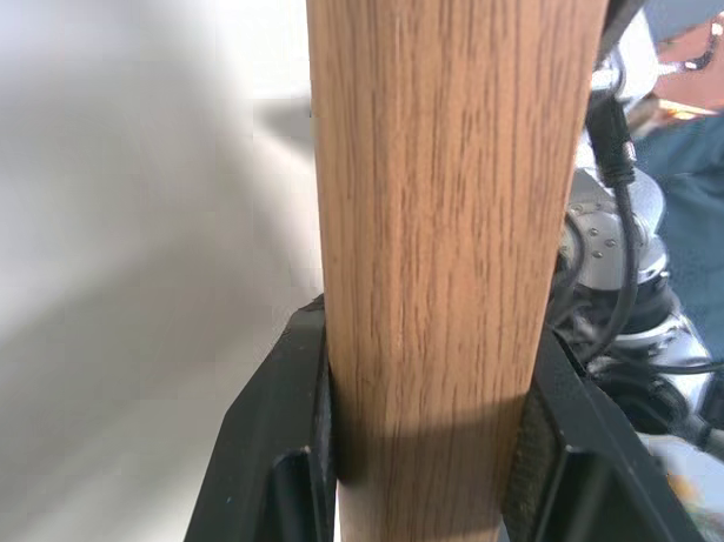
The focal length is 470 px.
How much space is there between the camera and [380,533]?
0.074 m

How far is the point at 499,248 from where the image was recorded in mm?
57

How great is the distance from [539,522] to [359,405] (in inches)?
1.15

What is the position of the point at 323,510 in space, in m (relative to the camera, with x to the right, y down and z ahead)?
(-0.005, 0.032, 0.062)

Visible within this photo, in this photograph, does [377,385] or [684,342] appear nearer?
[377,385]

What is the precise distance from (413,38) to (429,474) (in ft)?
0.192

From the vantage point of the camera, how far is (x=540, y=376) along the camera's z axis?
0.067 metres

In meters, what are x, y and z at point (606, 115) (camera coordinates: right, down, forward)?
(0.097, -0.062, 0.182)

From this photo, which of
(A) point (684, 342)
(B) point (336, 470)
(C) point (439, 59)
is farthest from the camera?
(A) point (684, 342)

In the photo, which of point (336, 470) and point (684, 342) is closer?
point (336, 470)

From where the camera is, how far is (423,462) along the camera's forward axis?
0.067 metres

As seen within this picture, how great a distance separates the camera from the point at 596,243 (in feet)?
0.893

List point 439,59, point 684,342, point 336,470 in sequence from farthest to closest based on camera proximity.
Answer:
point 684,342, point 336,470, point 439,59

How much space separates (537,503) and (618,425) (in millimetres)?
15

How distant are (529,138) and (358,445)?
0.157 ft

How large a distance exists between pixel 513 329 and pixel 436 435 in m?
0.019

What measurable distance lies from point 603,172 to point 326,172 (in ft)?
0.554

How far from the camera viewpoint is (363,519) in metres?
0.075

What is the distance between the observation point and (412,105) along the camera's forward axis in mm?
52

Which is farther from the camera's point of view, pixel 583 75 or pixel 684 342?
pixel 684 342

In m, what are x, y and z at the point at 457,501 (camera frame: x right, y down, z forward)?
(0.015, 0.036, 0.071)

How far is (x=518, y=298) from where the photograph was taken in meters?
0.059

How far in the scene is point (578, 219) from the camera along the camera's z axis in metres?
0.270
